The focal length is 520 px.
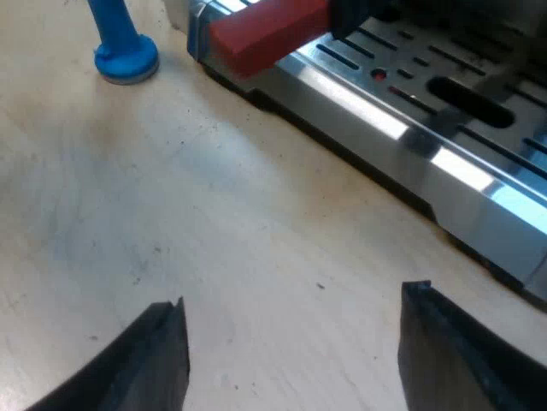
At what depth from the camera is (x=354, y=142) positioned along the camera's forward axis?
329 mm

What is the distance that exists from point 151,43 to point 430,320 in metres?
0.38

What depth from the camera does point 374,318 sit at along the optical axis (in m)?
0.29

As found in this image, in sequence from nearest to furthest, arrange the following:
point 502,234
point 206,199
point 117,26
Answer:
point 502,234, point 206,199, point 117,26

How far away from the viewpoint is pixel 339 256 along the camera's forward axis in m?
0.32

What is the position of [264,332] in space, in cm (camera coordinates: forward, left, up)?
(29.0, 0.9, -6.5)

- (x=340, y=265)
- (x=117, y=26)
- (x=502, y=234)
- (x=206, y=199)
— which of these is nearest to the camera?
(x=502, y=234)

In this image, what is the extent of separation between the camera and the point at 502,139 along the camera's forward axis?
28.7 cm

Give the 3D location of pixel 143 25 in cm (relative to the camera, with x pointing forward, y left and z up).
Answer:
(45.8, 12.0, 16.5)

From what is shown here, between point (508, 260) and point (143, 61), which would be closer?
point (508, 260)

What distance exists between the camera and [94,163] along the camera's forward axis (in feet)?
1.21

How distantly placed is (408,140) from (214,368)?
0.544 feet

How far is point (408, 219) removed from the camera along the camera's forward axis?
0.33 m

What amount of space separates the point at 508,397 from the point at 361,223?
10.07 inches

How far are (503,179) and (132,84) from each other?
286mm

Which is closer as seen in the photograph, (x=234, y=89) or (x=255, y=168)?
(x=255, y=168)

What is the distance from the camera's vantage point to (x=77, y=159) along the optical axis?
1.219 ft

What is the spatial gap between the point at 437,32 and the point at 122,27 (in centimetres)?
22.8

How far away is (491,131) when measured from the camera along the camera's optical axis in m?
0.29

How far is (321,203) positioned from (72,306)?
163 mm

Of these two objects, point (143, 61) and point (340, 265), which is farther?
point (143, 61)

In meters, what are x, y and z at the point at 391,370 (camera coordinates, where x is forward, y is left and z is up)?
(0.274, -0.058, -0.081)

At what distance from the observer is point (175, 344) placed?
11.8 centimetres
